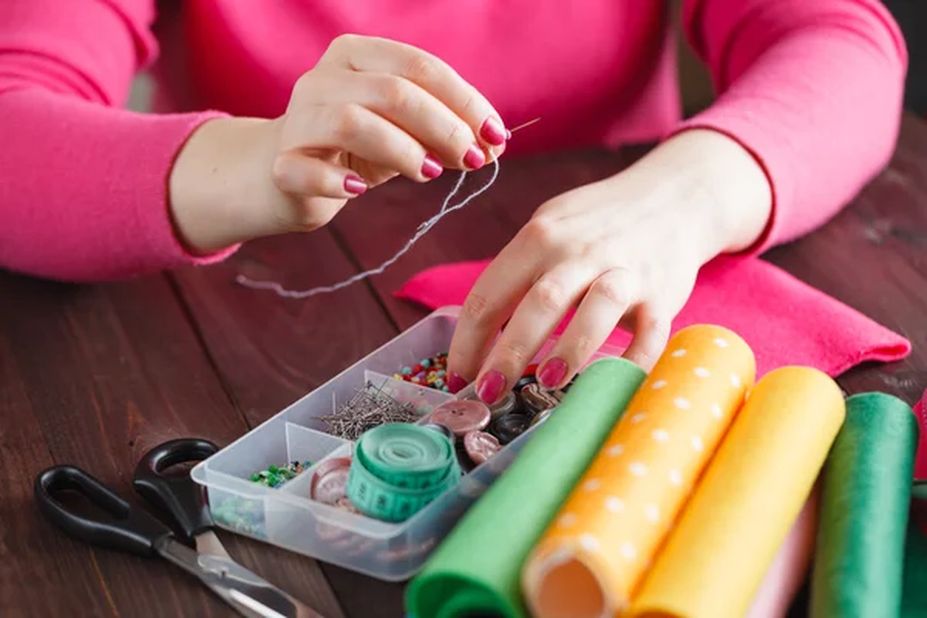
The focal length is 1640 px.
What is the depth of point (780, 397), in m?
0.63
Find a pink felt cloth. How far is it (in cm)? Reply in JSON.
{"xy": [736, 309], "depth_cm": 80.2}
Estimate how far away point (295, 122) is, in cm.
72.7
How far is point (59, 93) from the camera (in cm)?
85.1
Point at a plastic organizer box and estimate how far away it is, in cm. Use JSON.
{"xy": [319, 447], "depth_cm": 66.9}
